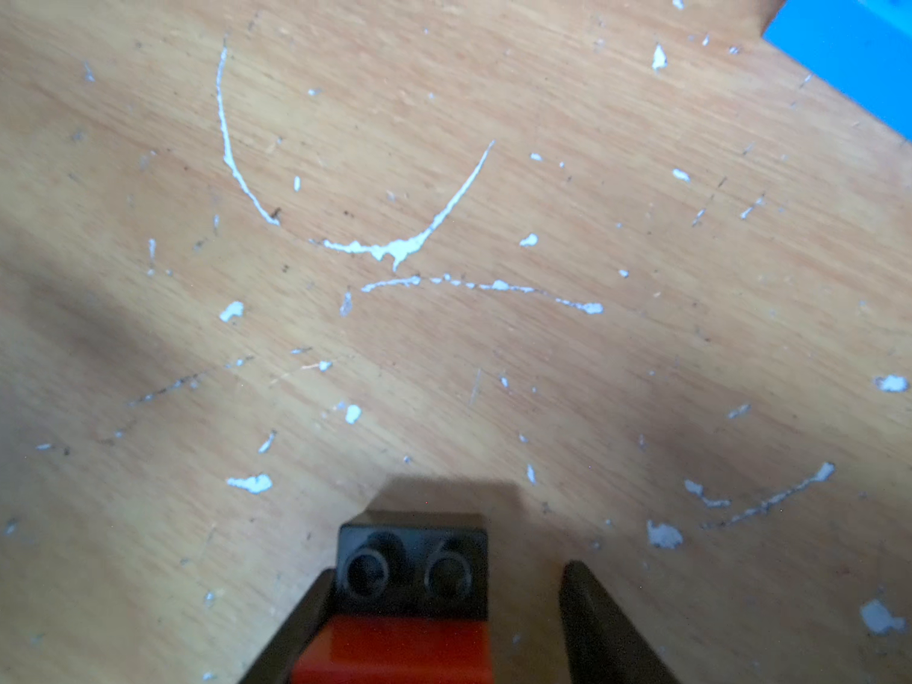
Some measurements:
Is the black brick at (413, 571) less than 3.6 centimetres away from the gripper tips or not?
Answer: Yes
